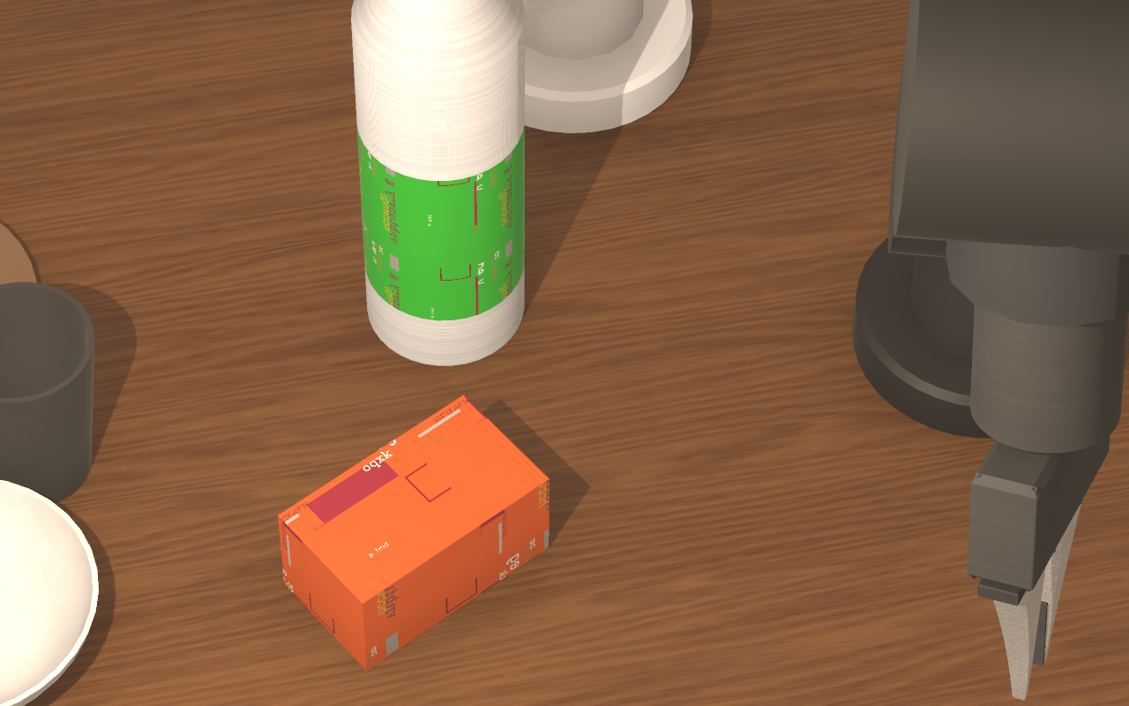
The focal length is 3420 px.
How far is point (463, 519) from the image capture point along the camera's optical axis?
5.712ft

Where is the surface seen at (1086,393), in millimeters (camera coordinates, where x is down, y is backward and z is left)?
(15, -1298, -198)

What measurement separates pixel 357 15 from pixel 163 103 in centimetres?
31.2

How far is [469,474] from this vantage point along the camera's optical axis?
5.770 feet

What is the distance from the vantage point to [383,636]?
1.746 meters

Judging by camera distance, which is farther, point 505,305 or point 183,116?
point 183,116

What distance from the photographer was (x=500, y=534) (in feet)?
5.779

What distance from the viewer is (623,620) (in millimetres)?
1780

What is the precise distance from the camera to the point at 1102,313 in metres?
1.263

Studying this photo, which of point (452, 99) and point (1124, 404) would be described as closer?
point (452, 99)

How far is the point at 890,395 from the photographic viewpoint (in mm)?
1859

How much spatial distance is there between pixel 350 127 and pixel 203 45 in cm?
11.1

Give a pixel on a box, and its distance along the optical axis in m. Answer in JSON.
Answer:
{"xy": [414, 531], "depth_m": 1.736}

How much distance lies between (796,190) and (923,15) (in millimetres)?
753

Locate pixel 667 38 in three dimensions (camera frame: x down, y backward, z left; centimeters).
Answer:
(-18.3, -198.9, -6.0)

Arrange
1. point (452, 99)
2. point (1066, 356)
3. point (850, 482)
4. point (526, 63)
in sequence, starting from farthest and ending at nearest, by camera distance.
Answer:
point (526, 63), point (850, 482), point (452, 99), point (1066, 356)

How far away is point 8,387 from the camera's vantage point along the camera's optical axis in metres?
1.825

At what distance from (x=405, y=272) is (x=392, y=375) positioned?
3.02 inches
